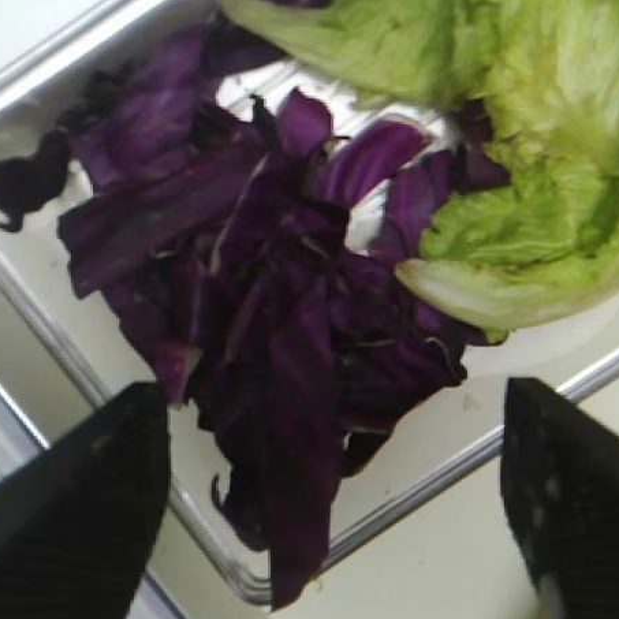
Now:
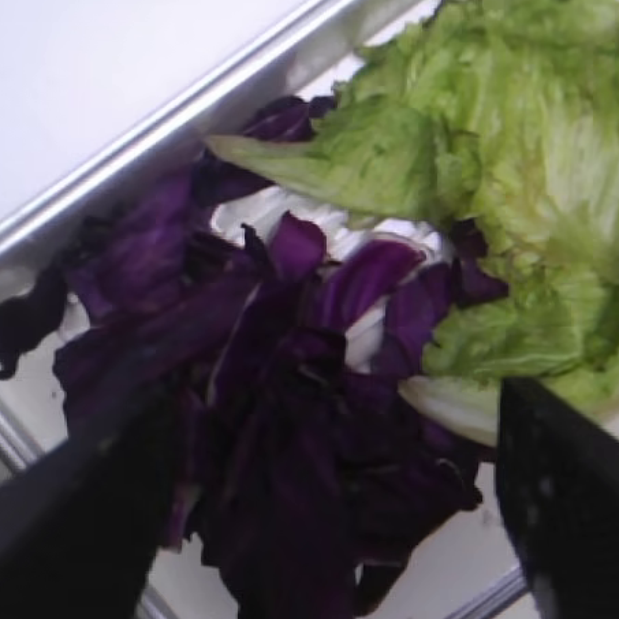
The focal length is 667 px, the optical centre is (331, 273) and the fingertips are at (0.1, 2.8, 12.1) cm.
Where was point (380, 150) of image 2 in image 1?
[396, 24]
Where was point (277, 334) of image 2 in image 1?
[281, 209]
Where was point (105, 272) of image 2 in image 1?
[113, 134]
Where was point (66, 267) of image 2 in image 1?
[69, 132]
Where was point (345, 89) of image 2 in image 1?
out of view
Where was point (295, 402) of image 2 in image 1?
[296, 275]
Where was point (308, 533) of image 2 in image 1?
[301, 400]
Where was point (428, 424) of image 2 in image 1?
[421, 305]
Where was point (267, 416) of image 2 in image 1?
[268, 286]
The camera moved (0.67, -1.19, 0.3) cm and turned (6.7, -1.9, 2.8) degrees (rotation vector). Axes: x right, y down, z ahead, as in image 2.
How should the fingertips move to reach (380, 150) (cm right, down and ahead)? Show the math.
Same point in image 1: (396, 24)
Lens distortion: small
With the camera's turn undone = (396, 24) rotated by (-6.7, 1.9, -2.8) degrees = (406, 106)
Parallax in y = 106 − 150 = -44 px
Pixels from centre = 106 − 273 = -167 px
Depth = (focal length × move down − pixels from centre × move ahead) ÷ parallax = (667 × (-1.19) − (-167) × 0.3) ÷ (-44) = (-793.73 − (-50.1)) ÷ (-44) = -743.63 ÷ (-44) = 16.9 cm
Right of the camera = (x − centre x) × depth ÷ focal length = (380 − 331) × 16.9 ÷ 667 = 1.2 cm
Down from the camera = (y − centre y) × depth ÷ focal length = (150 − 273) × 16.9 ÷ 667 = -3.1 cm
From the fingertips = (right, down, depth) − fingertips = (1.2, -3.1, 16.9) − (0.1, 2.8, 12.1) = (1.1, -5.9, 4.8) cm
Between the fingers? no
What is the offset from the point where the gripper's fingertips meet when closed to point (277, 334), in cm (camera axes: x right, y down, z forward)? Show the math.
Same point in image 1: (281, 209)
Lens distortion: small
With the camera's turn undone = (281, 209) rotated by (-6.7, 1.9, -2.8) degrees = (302, 289)
Parallax in y = 289 − 334 = -45 px
Pixels from centre = 289 − 273 = 16 px
Depth = (focal length × move down − pixels from centre × move ahead) ÷ parallax = (667 × (-1.19) − 16 × 0.3) ÷ (-45) = (-793.73 − 4.8) ÷ (-45) = -798.53 ÷ (-45) = 17.7 cm
Right of the camera = (x − centre x) × depth ÷ focal length = (277 − 331) × 17.7 ÷ 667 = -1.4 cm
Down from the camera = (y − centre y) × depth ÷ focal length = (334 − 273) × 17.7 ÷ 667 = 1.6 cm
From the fingertips = (right, down, depth) − fingertips = (-1.4, 1.6, 17.7) − (0.1, 2.8, 12.1) = (-1.5, -1.2, 5.6) cm
Between the fingers? no
